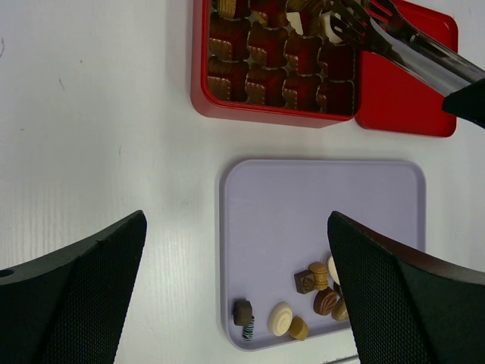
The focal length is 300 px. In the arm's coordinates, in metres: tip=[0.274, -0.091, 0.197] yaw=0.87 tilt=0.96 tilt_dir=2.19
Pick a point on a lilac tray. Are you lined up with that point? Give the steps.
Lilac tray: pixel (278, 204)
Going straight down, the gripper lands at: (180, 206)
Offset right in the picture ≈ 0.117 m
Offset up in the picture ≈ 0.001 m
Picture right, in the arm's axes = (cos(yaw), sin(yaw)) = (cos(0.87), sin(0.87)) = (0.645, 0.764)
Picture up, in the arm's axes = (-sin(yaw), cos(yaw)) = (-0.764, 0.645)
Move = offset right × picture right + offset up × picture up = 0.117 × (0.645, 0.764) + 0.001 × (-0.764, 0.645) = (0.075, 0.090) m
Goal = tip + move = (0.274, -0.091) + (0.075, 0.090) = (0.349, -0.001) m
Length of the move = √(0.075² + 0.090²) = 0.117 m
Lined up (within 0.02 m)? 0.117 ≥ 0.02, so no
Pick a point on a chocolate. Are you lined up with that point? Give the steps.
Chocolate: pixel (326, 299)
Going straight down, the gripper lands at: (180, 206)
Offset right in the picture ≈ 0.178 m
Offset up in the picture ≈ -0.118 m
Picture right, in the arm's axes = (cos(yaw), sin(yaw)) = (cos(0.87), sin(0.87)) = (0.645, 0.764)
Picture up, in the arm's axes = (-sin(yaw), cos(yaw)) = (-0.764, 0.645)
Move = offset right × picture right + offset up × picture up = 0.178 × (0.645, 0.764) + (-0.118) × (-0.764, 0.645) = (0.205, 0.060) m
Goal = tip + move = (0.274, -0.091) + (0.205, 0.060) = (0.479, -0.031) m
Length of the move = √(0.205² + 0.060²) = 0.214 m
Lined up (within 0.02 m)? 0.214 ≥ 0.02, so no
